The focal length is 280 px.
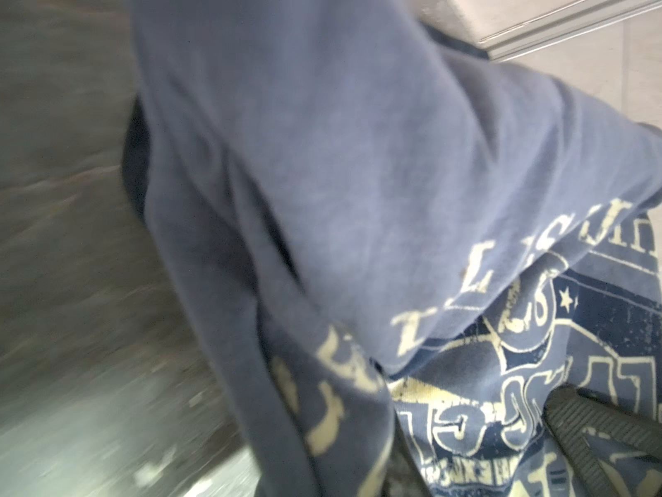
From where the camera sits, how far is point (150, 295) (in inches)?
4.62

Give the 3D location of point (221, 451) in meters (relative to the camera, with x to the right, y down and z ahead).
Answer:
(-0.051, 0.090, 0.139)

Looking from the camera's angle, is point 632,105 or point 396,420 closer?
point 396,420

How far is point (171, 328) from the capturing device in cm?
12.3

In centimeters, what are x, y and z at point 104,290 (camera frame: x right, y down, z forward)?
(-8.1, 1.4, 10.7)

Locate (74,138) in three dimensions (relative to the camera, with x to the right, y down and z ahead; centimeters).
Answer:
(-8.6, -3.5, 10.0)

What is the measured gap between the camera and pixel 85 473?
105 mm

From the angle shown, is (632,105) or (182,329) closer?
(182,329)

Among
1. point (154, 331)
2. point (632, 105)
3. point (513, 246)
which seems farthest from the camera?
point (632, 105)

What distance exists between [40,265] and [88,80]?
0.198ft

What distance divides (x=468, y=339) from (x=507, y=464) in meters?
0.060

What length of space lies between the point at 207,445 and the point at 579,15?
2.132 ft

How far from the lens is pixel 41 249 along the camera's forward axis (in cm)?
9.6

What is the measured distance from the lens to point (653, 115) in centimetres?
36.8

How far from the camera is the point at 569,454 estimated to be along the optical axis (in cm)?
11.2

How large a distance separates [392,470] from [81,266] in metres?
0.115

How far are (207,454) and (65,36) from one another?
161mm

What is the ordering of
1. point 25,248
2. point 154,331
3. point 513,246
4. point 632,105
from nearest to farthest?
point 513,246
point 25,248
point 154,331
point 632,105

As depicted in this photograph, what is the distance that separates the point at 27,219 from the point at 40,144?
2.2 cm

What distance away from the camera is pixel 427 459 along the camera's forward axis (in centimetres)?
10.5

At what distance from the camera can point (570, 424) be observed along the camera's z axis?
110 millimetres

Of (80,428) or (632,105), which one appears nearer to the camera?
(80,428)

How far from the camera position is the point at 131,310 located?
113 mm
